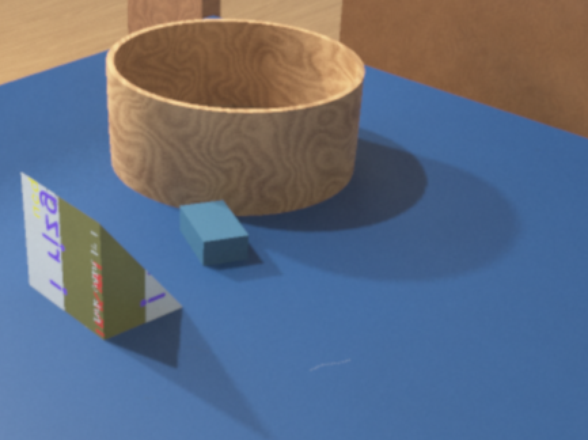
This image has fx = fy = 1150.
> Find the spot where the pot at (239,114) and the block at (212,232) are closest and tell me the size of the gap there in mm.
9 mm
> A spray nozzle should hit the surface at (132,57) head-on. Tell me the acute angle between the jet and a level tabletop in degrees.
0 deg
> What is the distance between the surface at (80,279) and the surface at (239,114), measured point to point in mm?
127 mm
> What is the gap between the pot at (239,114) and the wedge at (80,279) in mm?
59 mm
